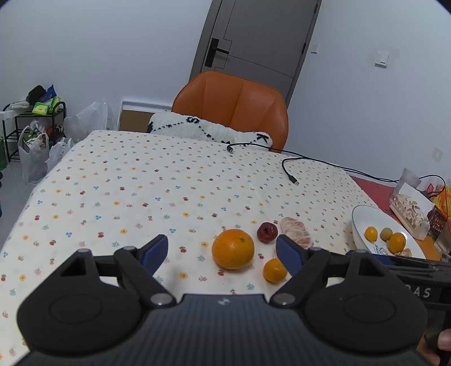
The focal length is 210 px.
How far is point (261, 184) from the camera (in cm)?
37.5
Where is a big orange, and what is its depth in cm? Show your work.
Location: (232, 248)
Edges: (211, 249), (254, 249)
Apparent size = 254 - 211 = 43 px
Physical size ≈ 4.1 cm
Distance from the camera = focal length × physical size / apparent size = 210 × 4.1 / 43 = 20.0 cm
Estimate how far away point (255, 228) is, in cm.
26.9
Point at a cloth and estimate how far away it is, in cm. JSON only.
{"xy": [168, 124], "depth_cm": 72.7}
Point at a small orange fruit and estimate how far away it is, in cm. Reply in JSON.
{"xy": [274, 272], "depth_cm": 19.2}
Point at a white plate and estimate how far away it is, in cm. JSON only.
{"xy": [364, 216], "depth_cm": 32.6}
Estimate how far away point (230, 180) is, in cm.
35.6
